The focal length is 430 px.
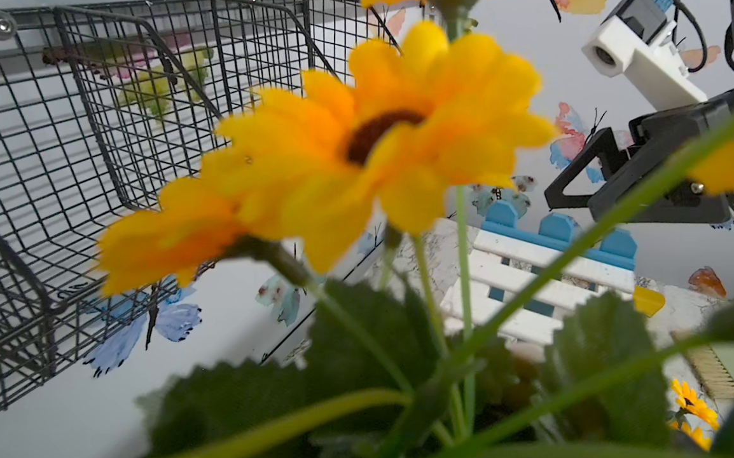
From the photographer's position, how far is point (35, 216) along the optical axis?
0.323 meters

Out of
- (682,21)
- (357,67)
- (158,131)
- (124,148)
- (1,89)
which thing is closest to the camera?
(357,67)

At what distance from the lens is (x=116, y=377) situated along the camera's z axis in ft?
1.393

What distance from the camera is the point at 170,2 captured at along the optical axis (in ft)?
1.108

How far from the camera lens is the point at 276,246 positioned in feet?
0.263

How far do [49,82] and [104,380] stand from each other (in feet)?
0.769

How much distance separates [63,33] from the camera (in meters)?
0.296

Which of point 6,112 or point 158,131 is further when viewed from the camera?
point 158,131

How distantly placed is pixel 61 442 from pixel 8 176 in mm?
213

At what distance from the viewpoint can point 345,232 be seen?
7.5 cm

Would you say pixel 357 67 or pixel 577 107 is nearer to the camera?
pixel 357 67

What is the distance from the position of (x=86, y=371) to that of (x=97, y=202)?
139 millimetres

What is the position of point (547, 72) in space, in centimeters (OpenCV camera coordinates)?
(31.3, -25.4, 68.7)

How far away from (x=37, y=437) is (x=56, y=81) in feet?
0.826

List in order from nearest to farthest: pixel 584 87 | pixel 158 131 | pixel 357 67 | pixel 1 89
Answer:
pixel 357 67, pixel 1 89, pixel 158 131, pixel 584 87

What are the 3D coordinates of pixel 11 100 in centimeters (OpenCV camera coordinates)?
(-21.2, -7.5, 30.0)

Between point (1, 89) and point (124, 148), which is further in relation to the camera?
point (124, 148)

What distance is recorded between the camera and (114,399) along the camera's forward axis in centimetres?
42.8

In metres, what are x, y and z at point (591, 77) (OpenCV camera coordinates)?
(0.375, -0.236, 0.649)

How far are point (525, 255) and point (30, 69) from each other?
0.325 metres

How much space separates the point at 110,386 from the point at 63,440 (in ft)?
0.144

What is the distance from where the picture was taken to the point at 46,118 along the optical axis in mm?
316

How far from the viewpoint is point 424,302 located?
90 mm
